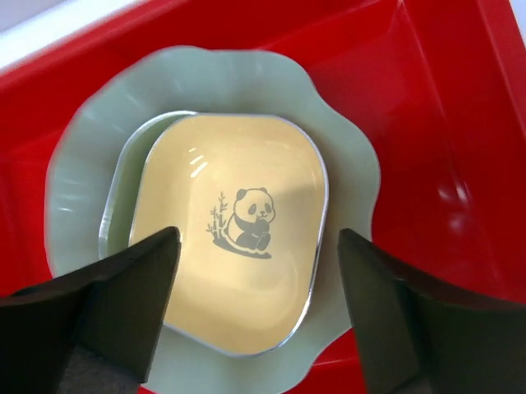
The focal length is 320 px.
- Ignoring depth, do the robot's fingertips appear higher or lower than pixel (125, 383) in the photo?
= higher
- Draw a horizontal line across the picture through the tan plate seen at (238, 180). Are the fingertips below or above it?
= below
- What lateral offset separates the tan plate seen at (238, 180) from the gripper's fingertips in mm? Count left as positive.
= 17
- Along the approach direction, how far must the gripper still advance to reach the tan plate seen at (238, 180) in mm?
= 71
